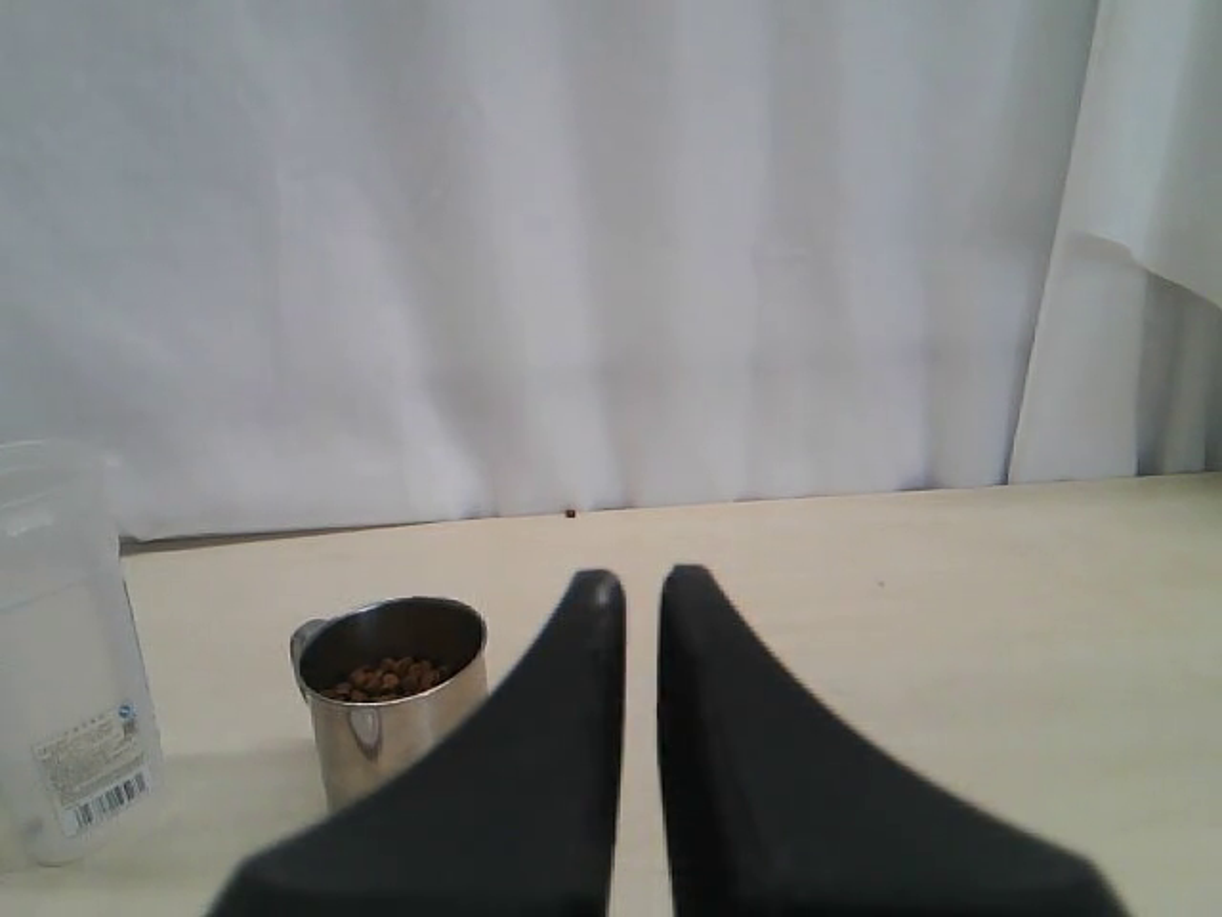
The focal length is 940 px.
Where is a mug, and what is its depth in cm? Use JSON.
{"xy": [367, 744], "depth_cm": 38.9}
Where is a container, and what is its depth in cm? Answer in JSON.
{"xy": [79, 725], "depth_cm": 40.0}
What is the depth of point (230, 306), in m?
0.655
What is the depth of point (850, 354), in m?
0.709
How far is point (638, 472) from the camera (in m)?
0.725
